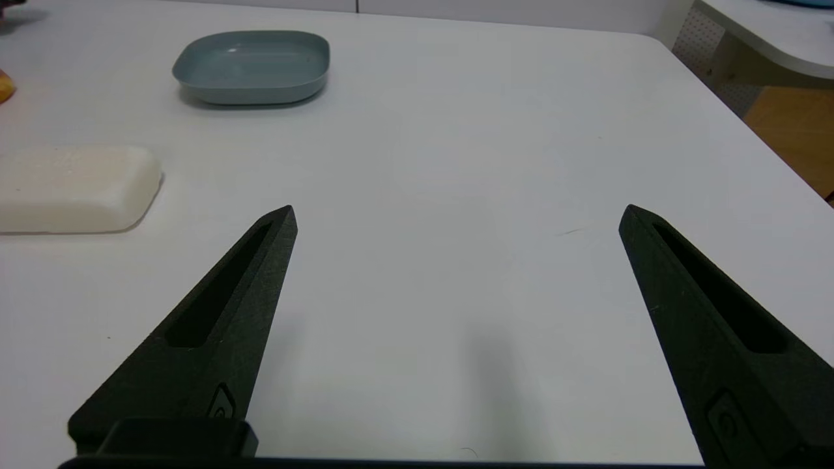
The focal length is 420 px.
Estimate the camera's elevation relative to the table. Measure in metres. 0.183 metres
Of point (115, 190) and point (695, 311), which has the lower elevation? point (115, 190)
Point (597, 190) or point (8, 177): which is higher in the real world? point (8, 177)
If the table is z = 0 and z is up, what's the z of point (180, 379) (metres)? 0.121 metres
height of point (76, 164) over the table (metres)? 0.027 metres
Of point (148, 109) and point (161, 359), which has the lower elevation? point (148, 109)
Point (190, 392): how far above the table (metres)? 0.122 metres
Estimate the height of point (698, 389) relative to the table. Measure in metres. 0.110 metres
